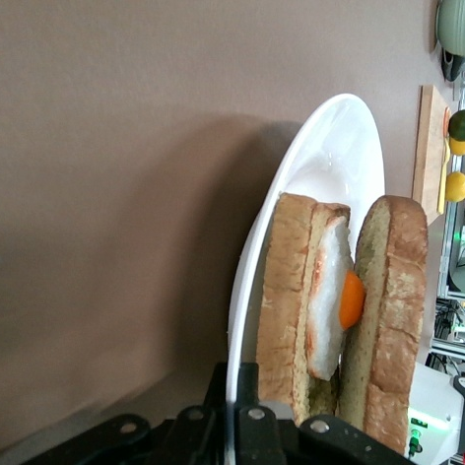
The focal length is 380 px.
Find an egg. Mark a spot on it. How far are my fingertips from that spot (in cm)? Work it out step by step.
Where the fingertips would meet: at (235, 385), depth ≈ 16.4 cm
Egg: at (332, 296), depth ≈ 19.0 cm
Ahead = object depth - fingertip depth = 19.0 - 16.4 = 2.6 cm
Right of the fingertips ≈ 4.7 cm
Down from the fingertips ≈ -3.5 cm
Distance = sqrt(ahead^2 + right^2 + down^2) = sqrt(2.6^2 + 4.7^2 + (-3.5)^2) = 6.4 cm
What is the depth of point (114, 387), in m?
0.127
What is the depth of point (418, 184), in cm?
61.4
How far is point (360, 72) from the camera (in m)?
0.311
